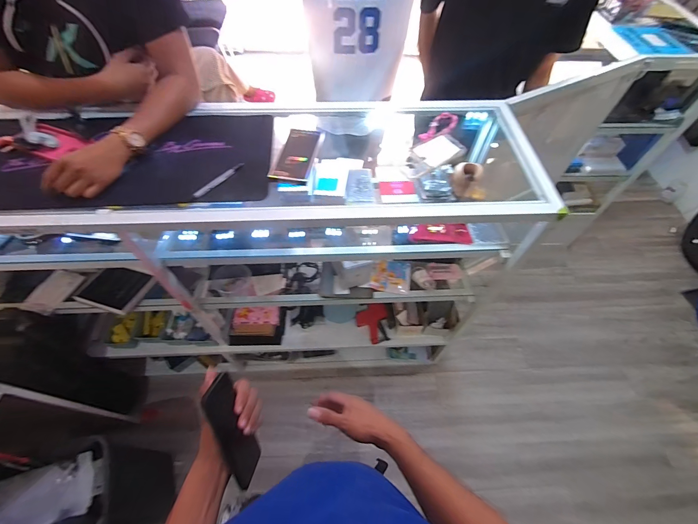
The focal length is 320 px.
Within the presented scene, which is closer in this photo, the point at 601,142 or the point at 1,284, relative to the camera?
the point at 1,284

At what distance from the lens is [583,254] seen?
196.9 centimetres

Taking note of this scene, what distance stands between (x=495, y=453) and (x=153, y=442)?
1.383 metres

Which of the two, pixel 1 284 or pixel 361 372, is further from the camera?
pixel 361 372

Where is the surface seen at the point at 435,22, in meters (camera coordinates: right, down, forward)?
(0.276, -0.758, 1.009)

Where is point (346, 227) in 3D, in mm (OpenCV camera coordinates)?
(-9, -126, 1173)

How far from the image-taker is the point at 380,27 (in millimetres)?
1144

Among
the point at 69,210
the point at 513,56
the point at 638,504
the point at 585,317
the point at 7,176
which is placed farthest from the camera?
the point at 585,317

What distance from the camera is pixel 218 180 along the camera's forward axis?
26.35 inches

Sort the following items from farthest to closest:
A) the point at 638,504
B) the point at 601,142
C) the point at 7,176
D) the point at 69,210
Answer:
the point at 601,142 > the point at 638,504 > the point at 7,176 > the point at 69,210

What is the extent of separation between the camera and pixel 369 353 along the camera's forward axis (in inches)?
59.60

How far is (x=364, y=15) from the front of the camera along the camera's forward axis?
1.118 metres

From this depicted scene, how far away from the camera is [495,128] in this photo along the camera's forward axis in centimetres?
90.3

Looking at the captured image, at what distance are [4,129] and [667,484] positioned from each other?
94.13 inches

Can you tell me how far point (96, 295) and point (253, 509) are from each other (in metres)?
1.010

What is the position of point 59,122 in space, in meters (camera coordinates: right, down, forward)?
(-0.693, -0.333, 0.761)

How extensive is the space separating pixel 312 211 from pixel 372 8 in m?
0.927

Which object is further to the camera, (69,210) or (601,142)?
(601,142)

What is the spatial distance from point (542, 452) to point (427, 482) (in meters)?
1.291

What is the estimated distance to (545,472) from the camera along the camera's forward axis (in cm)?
135.9

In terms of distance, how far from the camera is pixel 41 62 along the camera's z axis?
74.9 cm

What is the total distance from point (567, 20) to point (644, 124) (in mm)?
734

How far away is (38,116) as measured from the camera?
2.477 ft
